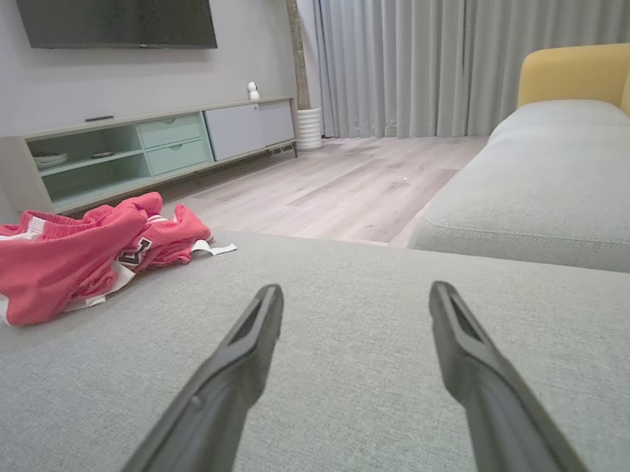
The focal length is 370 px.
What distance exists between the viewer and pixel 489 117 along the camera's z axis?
3.44 metres

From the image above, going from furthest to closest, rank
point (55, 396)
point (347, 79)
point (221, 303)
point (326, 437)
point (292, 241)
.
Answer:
point (347, 79)
point (292, 241)
point (221, 303)
point (55, 396)
point (326, 437)

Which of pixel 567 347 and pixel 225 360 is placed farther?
pixel 567 347

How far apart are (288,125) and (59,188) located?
5.947 feet

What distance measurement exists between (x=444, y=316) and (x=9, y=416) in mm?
352

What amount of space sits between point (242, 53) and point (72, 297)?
10.804 feet

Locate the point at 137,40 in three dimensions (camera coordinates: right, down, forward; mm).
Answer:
(-1078, -1187, 2395)

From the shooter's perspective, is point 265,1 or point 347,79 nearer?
point 265,1

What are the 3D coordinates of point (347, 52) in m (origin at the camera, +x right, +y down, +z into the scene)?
(0.356, -1.933, 3.974)

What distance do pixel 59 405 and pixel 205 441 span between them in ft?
0.97

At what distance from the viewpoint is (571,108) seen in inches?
71.28

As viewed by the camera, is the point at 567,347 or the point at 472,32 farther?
the point at 472,32

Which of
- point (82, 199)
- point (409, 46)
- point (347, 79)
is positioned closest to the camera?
point (82, 199)

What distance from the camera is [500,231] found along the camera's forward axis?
569 mm

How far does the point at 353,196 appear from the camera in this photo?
203.5 centimetres

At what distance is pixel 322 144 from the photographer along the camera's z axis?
3964mm

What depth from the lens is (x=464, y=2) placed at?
322.6cm

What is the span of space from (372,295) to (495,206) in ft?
1.29

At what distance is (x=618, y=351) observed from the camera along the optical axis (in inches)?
8.96

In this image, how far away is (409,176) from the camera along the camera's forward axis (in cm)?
234.6

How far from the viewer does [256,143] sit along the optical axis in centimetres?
291.5

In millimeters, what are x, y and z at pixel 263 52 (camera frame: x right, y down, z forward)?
(-452, -1645, 3457)

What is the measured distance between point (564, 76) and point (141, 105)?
278.3 centimetres
